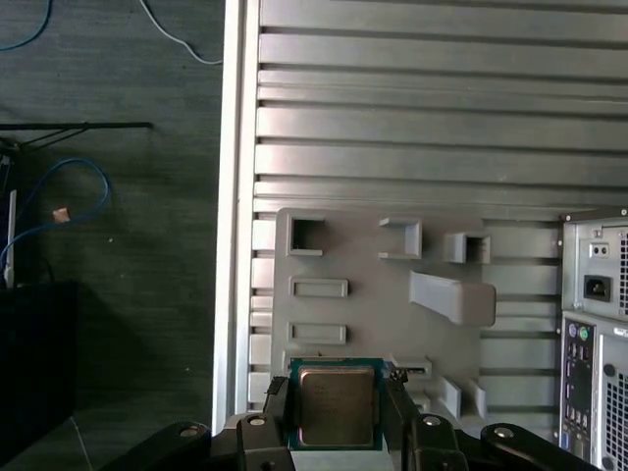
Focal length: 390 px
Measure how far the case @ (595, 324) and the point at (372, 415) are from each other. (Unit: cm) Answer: ~32 centimeters.
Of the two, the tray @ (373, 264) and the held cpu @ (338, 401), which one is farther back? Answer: The tray.
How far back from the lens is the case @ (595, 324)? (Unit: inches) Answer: ~14 inches.
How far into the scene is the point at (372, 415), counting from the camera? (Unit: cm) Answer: ~15 centimeters.
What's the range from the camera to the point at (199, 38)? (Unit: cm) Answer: ~126 centimeters.
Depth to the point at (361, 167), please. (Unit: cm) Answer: ~42 centimeters.
